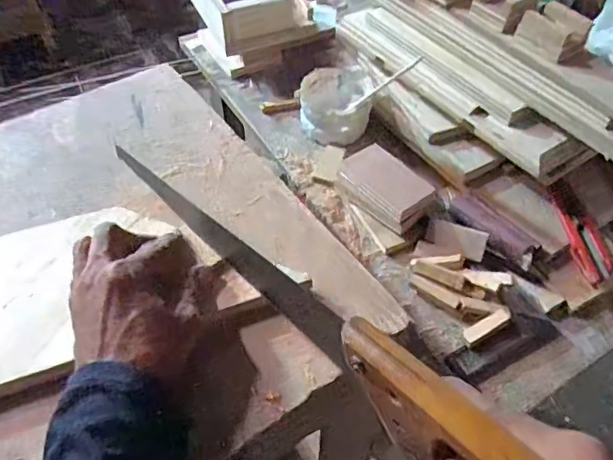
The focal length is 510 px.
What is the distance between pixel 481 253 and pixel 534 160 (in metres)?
0.106

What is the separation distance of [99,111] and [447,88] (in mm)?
384

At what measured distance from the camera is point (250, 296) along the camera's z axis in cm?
39.5

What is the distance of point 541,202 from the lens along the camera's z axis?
0.562m

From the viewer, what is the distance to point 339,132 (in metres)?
0.616

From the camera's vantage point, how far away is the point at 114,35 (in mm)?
2217

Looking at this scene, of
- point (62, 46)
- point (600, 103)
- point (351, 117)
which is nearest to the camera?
point (600, 103)

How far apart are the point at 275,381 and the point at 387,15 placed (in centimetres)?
47.5

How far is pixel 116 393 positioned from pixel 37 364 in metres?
0.105

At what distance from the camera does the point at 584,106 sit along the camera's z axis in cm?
47.7

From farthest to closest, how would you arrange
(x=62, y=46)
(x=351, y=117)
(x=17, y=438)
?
1. (x=62, y=46)
2. (x=351, y=117)
3. (x=17, y=438)

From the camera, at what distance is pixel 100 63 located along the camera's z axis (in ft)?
7.308

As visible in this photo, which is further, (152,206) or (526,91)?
(526,91)

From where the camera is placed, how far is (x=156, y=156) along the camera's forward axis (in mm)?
520

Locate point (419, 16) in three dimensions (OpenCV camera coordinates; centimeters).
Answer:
(13.5, -25.4, 60.8)

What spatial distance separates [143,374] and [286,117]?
1.412 ft

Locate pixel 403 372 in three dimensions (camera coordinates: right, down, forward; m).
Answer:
(0.051, 0.075, 0.267)

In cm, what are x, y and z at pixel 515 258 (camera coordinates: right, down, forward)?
(20.9, 2.8, 50.5)

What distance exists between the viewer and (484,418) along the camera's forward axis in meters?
0.247

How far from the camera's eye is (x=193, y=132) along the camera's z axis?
0.545 m

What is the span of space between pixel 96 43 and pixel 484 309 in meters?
2.188

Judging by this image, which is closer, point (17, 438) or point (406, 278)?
point (17, 438)

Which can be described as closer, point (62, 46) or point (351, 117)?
point (351, 117)
